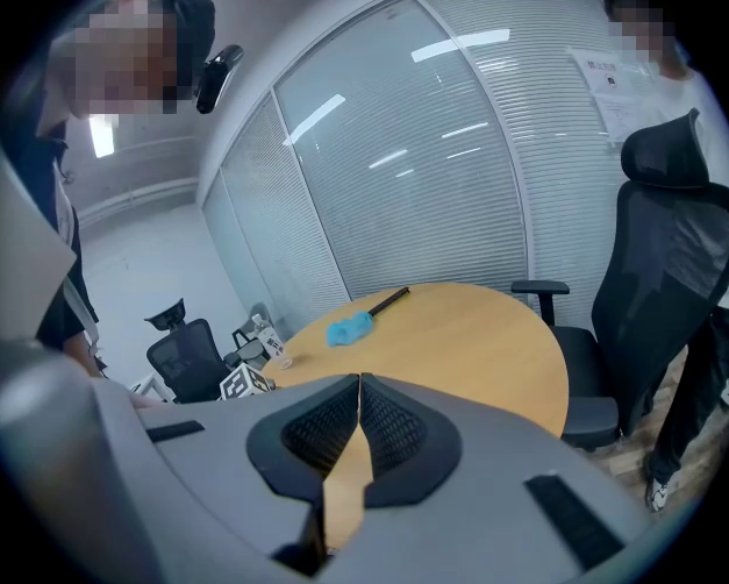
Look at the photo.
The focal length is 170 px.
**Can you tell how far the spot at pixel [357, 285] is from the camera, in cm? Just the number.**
116.2

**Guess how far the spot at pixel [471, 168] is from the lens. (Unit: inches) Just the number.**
22.8

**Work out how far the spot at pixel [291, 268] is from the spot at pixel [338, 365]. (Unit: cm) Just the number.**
112.3

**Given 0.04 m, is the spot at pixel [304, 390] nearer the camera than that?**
No

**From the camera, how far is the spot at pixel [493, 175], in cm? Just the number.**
54.7

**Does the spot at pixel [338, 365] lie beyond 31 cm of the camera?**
Yes

